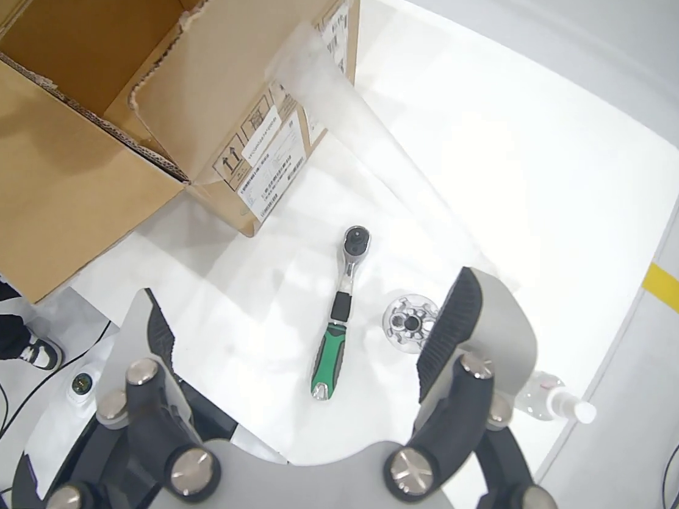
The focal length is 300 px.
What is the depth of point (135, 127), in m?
0.404
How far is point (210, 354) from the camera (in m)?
0.366
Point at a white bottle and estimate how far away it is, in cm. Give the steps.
Location: (546, 399)
Edges: (549, 420), (565, 387)
Span in pixels = √((565 - 549)² + (420 - 387)²) = 37 px
Physical span ≈ 2.8 cm
Distance = focal length × physical span / span in pixels = 300 × 2.8 / 37 = 22.7 cm
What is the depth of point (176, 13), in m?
0.413
